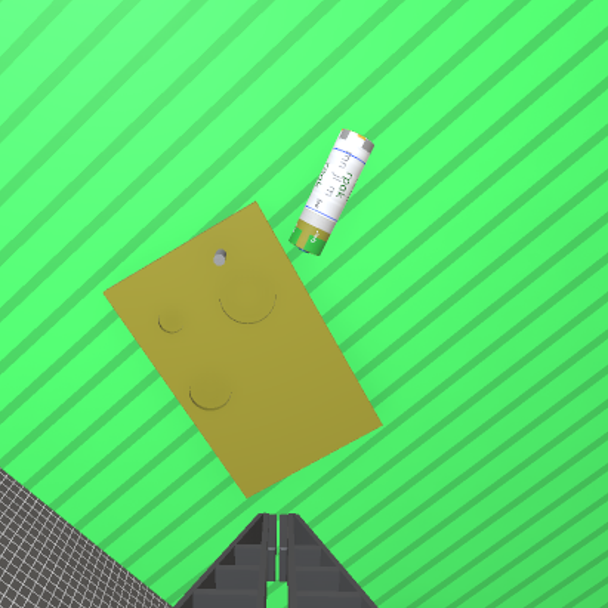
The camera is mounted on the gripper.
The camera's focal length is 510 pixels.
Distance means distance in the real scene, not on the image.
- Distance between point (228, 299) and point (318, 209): 8cm
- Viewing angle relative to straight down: 15°
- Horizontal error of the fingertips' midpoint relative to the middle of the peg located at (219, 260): 6cm
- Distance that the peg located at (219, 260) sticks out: 2cm
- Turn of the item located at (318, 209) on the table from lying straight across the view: 64°
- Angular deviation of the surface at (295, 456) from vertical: 90°
